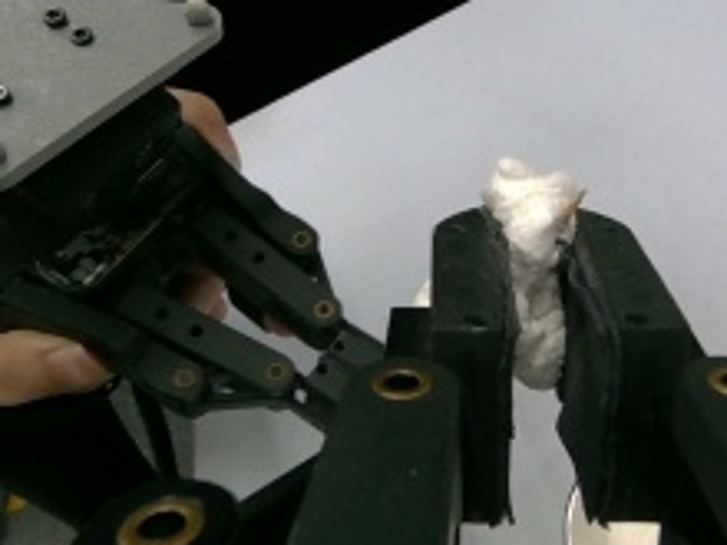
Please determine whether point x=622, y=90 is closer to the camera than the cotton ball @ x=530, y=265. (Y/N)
N.
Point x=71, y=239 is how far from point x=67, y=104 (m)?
Around 0.047 m.
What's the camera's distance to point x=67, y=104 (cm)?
Around 14.8 cm.
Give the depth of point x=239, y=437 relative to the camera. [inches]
Around 12.2 in.
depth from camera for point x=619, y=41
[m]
Around 0.357 m.
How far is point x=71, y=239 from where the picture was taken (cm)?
Around 18.5 cm.
